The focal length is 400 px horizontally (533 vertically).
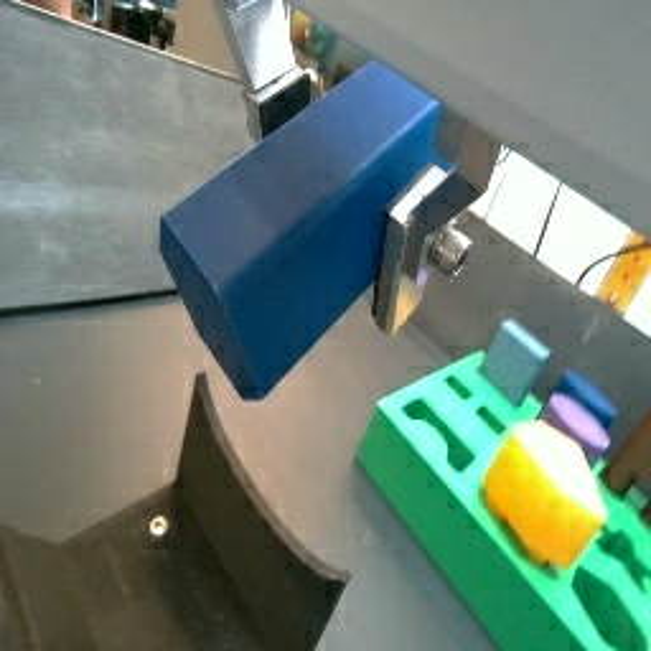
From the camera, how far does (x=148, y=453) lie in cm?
27.6

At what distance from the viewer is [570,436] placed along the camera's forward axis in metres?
0.319

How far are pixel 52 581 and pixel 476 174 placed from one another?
0.223 metres

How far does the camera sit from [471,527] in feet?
0.935

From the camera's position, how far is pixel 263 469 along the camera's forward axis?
12.08 inches

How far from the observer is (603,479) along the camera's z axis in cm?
38.6

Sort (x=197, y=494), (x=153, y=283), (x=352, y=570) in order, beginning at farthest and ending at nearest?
(x=153, y=283)
(x=352, y=570)
(x=197, y=494)

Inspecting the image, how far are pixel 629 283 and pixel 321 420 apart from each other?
1.396ft

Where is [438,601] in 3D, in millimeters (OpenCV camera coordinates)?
(88, 151, 287)

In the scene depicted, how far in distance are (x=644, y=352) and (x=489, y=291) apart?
6.98 inches

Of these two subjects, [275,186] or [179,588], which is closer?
[275,186]

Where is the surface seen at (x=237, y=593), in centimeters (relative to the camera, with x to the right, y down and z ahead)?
(-4.7, 11.6, 22.8)

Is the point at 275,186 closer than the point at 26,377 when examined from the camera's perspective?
Yes

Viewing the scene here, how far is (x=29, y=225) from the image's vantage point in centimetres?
32.4

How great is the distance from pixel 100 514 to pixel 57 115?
0.911 feet

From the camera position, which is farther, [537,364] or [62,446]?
[537,364]

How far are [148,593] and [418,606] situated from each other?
18.0cm

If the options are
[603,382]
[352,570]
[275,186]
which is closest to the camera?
[275,186]

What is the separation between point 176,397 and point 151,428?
0.034 meters

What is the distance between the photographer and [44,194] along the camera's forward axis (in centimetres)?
33.6

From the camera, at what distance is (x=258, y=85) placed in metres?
0.134

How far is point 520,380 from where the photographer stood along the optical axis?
1.379 ft

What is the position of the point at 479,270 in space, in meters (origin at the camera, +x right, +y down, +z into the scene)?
(0.225, -0.057, 0.552)
